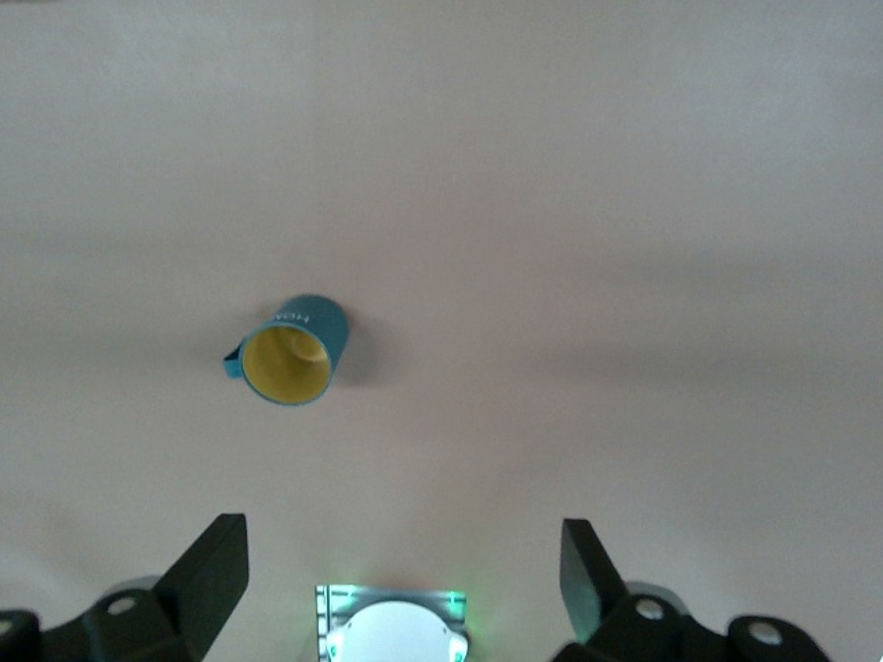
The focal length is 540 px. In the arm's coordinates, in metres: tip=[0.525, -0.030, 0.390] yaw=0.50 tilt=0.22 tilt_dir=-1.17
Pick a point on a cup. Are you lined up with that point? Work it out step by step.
Cup: at (286, 359)
Where the gripper would land: (438, 262)
Offset right in the image: about -0.156 m
Offset up in the image: about -0.095 m
Image right, in the arm's axes = (cos(yaw), sin(yaw)) = (cos(0.50), sin(0.50)) = (0.878, 0.479)
Image up, in the arm's axes = (-sin(yaw), cos(yaw)) = (-0.479, 0.878)
Move = offset right * image right + offset up * image up = -0.156 * (0.878, 0.479) + (-0.095) * (-0.479, 0.878) = (-0.091, -0.158) m
New position = tip + move = (0.525, -0.030) + (-0.091, -0.158) = (0.434, -0.188) m
Distance to move = sqrt((-0.091)^2 + (-0.158)^2) = 0.182 m
Lined up (within 0.02 m)? 0.182 >= 0.02, so no
